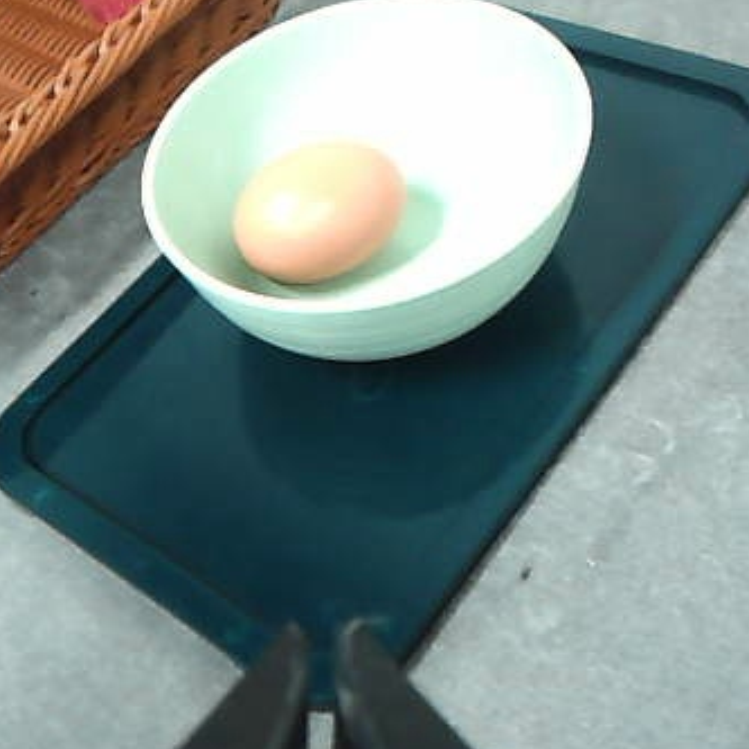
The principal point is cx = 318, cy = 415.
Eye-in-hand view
What is the camera-relative position of the egg, in cm, with the axes x right, y down, z forward?
(0.1, -6.5, 31.4)
